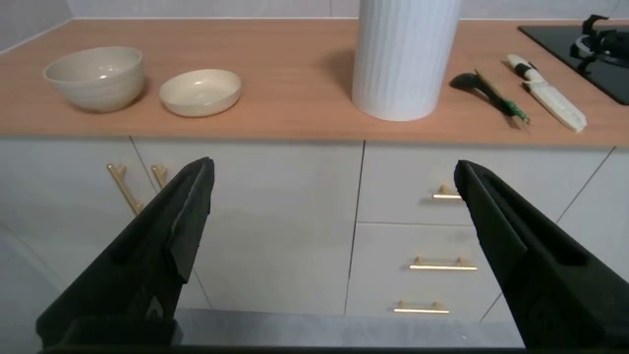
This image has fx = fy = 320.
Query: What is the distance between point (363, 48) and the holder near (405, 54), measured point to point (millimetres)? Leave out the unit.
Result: 68
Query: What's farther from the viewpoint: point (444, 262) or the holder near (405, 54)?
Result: point (444, 262)
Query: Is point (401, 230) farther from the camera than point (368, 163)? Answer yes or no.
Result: Yes
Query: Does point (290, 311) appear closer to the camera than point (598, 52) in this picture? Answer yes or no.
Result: No
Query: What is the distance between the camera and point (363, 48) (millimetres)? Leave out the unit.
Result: 465
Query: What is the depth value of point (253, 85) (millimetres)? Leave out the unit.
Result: 580
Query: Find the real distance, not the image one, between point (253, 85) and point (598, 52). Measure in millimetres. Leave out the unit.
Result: 740
